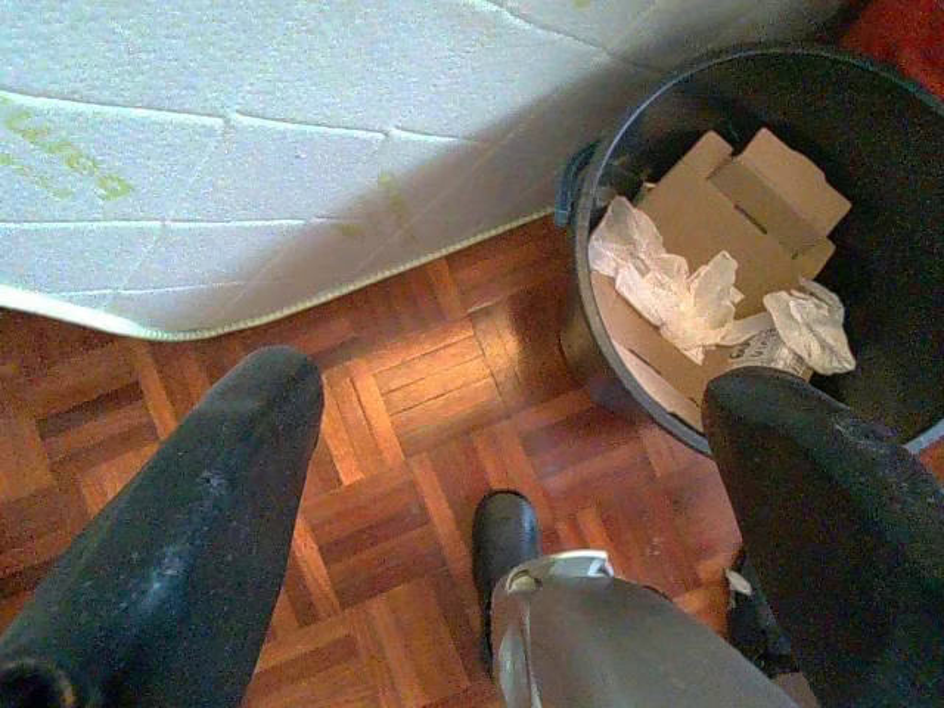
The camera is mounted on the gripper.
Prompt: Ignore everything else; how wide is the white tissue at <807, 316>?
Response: 5.4 centimetres.

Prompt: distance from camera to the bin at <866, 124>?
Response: 43.4 centimetres.

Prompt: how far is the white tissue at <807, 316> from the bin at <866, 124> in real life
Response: 15.2 centimetres.

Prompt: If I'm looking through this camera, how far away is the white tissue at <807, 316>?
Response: 49.4 centimetres.

